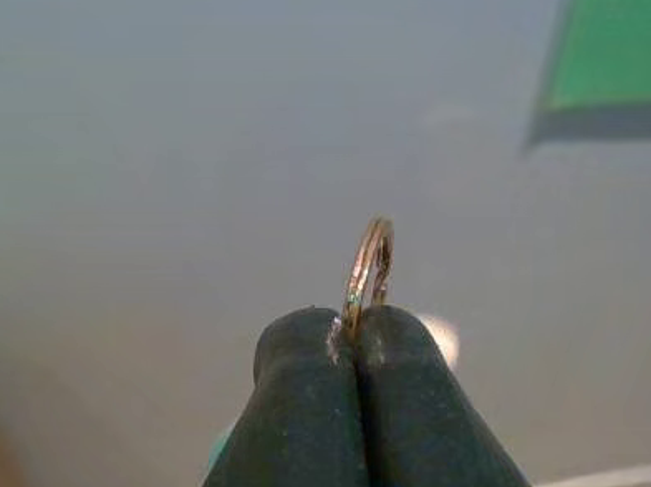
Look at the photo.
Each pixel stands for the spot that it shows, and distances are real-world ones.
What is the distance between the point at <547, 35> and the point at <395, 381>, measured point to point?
Around 14.7 in.
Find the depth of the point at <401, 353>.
Around 3.0 in.
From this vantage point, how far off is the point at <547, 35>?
Around 15.7 in.
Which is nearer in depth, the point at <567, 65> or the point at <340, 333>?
The point at <340, 333>.
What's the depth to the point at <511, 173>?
Around 18.1 in.
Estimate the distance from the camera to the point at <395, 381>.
Around 2.8 in.
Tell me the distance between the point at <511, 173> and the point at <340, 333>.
Around 15.7 in.
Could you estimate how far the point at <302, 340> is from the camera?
Around 3.2 in.
